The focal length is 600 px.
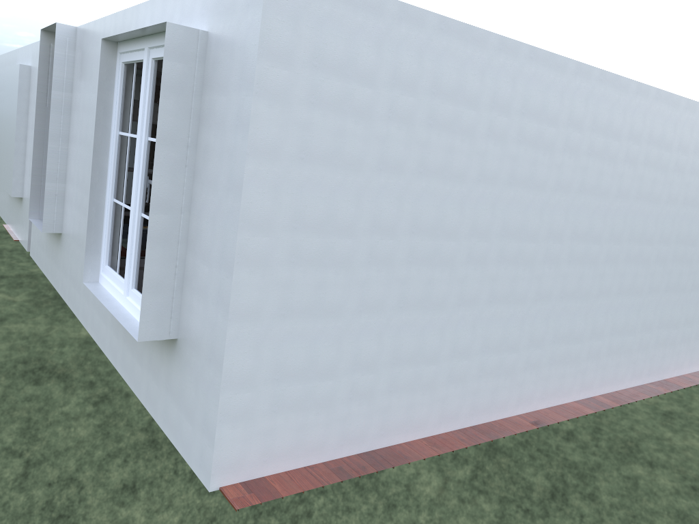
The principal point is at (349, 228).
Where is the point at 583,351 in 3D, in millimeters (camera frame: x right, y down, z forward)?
(2188, 1150, 5656)

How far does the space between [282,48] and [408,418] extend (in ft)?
9.00

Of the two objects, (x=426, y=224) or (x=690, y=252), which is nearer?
(x=426, y=224)

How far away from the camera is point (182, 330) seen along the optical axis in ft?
12.9

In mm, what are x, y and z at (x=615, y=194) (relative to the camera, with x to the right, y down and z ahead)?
(2416, -310, 5492)

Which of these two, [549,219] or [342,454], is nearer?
[342,454]

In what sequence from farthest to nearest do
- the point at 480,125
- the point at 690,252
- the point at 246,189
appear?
1. the point at 690,252
2. the point at 480,125
3. the point at 246,189

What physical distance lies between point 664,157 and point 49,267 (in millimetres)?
7055

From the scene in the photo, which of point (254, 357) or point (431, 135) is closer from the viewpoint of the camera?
point (254, 357)

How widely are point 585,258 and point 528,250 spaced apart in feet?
2.73

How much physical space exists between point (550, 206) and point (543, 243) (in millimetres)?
309

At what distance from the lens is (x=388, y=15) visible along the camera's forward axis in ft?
12.0

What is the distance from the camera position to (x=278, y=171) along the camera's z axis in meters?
3.42

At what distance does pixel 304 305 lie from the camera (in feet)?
12.1

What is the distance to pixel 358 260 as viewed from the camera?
3.87 meters

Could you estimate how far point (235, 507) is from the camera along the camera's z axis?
134 inches

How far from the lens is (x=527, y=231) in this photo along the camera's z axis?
15.9 feet

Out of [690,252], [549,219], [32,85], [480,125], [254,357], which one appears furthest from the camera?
[32,85]

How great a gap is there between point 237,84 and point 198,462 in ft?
7.43

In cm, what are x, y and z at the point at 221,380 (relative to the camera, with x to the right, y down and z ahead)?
(-73, 87, 345)

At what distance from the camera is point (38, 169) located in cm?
754

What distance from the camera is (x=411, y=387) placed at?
14.4ft

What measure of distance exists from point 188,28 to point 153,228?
1239mm
